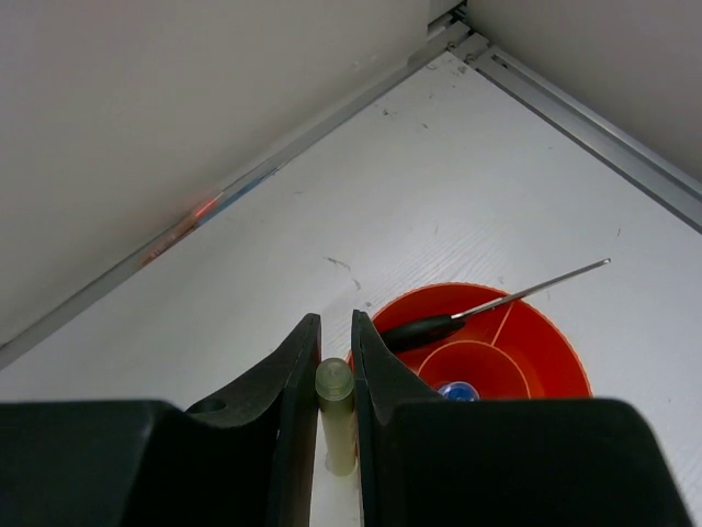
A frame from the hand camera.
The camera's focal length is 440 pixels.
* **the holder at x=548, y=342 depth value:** 27 cm.
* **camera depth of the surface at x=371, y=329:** 12 cm.
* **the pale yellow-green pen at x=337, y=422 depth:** 13 cm.
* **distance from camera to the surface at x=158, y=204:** 42 cm.
